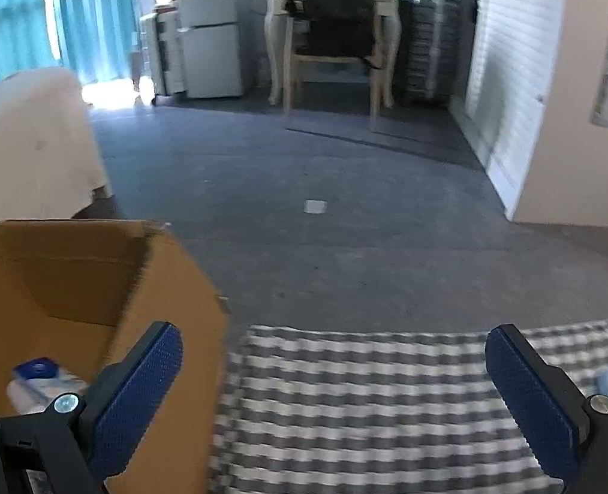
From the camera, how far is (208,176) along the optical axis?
5.047ft

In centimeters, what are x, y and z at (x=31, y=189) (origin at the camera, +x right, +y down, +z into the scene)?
(-88.8, -16.4, 94.8)

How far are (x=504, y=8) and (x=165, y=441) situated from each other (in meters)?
1.731

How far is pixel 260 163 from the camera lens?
62.55 inches

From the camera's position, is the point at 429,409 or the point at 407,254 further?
the point at 407,254

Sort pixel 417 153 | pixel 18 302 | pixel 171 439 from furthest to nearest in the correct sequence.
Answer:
1. pixel 417 153
2. pixel 18 302
3. pixel 171 439

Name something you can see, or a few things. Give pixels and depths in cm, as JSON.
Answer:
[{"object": "chair", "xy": [336, 44], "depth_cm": 148.5}, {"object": "brown cardboard box", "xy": [168, 290], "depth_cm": 25.8}, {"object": "blue cap", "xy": [36, 369], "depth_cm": 28.9}, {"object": "grey-and-white checked cloth", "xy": [378, 440], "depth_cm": 24.6}]

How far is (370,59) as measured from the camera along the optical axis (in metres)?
1.533

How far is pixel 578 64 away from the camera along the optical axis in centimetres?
79.7

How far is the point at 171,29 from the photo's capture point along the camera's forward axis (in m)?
1.958

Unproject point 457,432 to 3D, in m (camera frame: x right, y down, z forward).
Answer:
(0.114, 0.146, 0.242)

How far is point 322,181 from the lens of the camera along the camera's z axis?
1469 mm

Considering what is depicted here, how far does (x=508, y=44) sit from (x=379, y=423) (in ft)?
5.018

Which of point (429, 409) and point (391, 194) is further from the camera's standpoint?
point (391, 194)

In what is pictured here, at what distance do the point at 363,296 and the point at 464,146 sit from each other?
112.7 centimetres

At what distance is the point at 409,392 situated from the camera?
273mm

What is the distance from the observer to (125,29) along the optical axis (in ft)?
7.727

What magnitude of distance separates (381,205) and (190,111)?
1.471 metres
